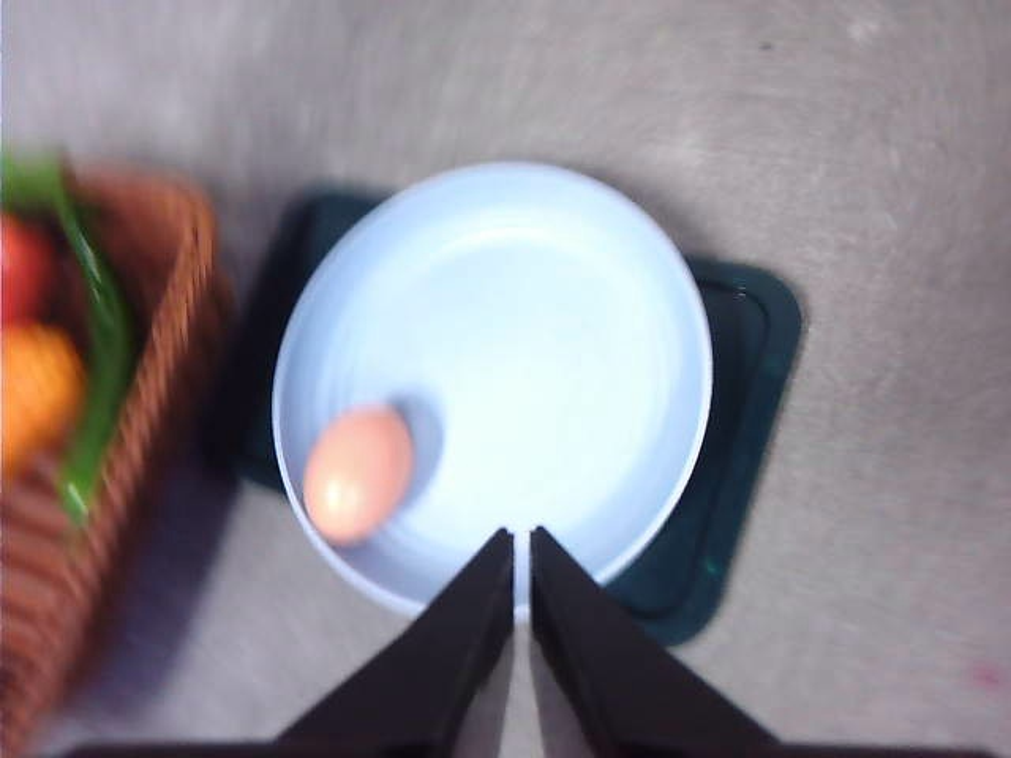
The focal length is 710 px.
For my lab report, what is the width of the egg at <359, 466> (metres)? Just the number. 0.055
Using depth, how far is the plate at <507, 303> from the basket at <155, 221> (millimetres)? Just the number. 185
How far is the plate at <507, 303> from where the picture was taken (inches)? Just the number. 13.0
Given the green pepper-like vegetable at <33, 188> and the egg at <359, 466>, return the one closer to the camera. egg
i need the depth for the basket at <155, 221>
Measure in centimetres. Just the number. 36.1
